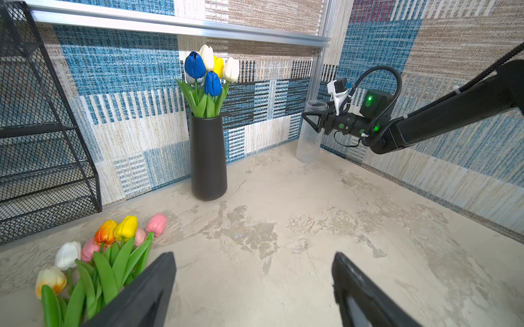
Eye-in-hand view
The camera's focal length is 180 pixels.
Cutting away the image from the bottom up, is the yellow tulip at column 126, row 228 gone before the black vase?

yes

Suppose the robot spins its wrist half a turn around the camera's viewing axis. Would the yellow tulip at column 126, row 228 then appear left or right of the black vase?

right

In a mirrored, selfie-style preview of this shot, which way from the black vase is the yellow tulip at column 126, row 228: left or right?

right

